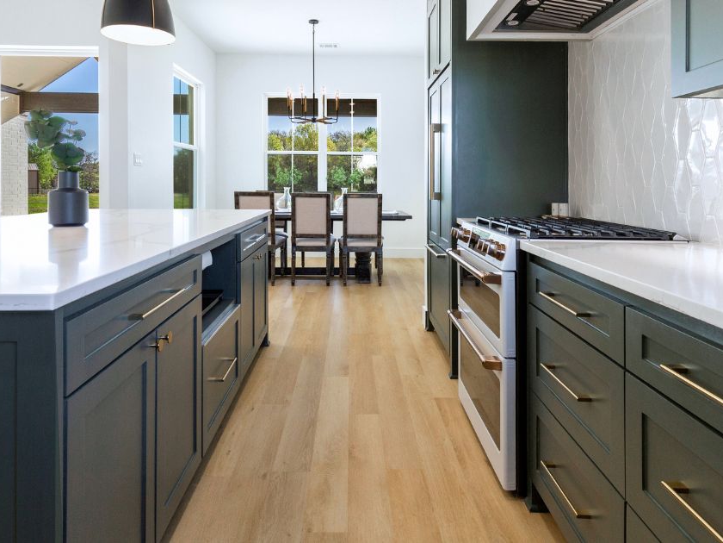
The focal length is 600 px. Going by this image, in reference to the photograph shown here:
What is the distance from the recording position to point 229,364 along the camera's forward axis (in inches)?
96.7

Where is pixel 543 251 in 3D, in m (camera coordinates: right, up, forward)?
(0.50, 0.06, 1.66)

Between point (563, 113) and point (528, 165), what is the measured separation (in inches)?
12.1

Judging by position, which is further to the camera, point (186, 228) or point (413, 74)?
point (413, 74)

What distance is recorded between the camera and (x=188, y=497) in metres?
1.88

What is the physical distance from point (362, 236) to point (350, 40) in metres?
2.83

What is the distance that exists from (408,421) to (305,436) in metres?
0.46

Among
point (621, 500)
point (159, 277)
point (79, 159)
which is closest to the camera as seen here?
point (621, 500)

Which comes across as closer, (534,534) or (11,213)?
(534,534)

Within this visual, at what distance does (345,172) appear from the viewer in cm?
866

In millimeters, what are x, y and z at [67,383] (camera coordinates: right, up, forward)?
(-468, -179, 951)

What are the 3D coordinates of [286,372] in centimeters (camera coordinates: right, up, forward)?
(-41, -55, 326)

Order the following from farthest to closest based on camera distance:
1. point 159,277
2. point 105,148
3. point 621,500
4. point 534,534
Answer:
point 105,148 → point 534,534 → point 159,277 → point 621,500

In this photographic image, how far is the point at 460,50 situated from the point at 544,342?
1744mm

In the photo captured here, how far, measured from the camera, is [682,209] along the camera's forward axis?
2.01 m

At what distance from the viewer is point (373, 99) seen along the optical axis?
859 centimetres

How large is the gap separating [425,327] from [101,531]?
10.9 feet

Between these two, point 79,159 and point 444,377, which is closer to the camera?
point 79,159

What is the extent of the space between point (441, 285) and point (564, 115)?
3.73 feet

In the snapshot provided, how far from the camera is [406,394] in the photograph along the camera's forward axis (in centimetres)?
293

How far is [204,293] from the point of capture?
8.67ft

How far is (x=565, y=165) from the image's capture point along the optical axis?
9.77 ft

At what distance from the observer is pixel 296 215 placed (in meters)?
6.20
